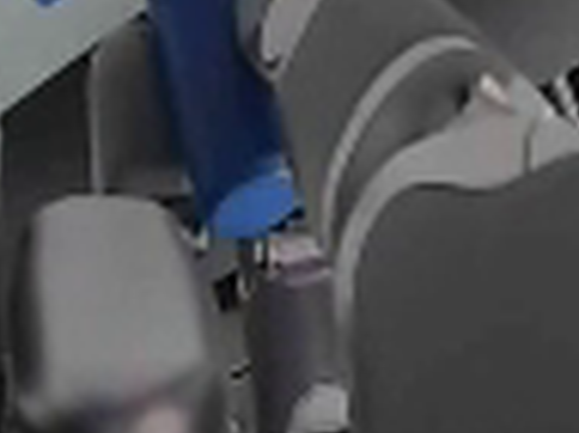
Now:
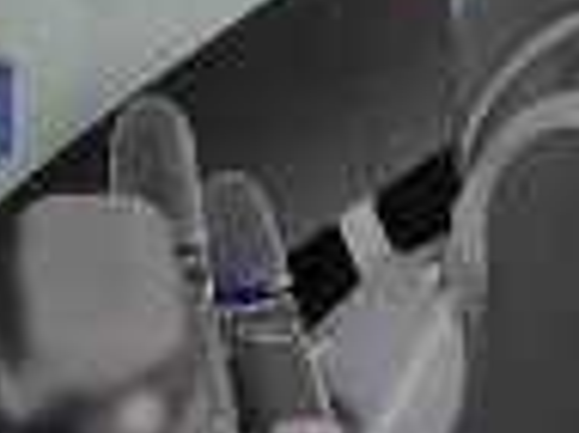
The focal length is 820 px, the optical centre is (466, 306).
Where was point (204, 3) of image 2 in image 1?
out of view
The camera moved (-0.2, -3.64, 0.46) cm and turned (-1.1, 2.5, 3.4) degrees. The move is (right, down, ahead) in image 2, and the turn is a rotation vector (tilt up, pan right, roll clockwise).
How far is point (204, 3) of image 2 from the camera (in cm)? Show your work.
In image 1: out of view, so can't triangulate
Estimated depth ≈ 24.7 cm
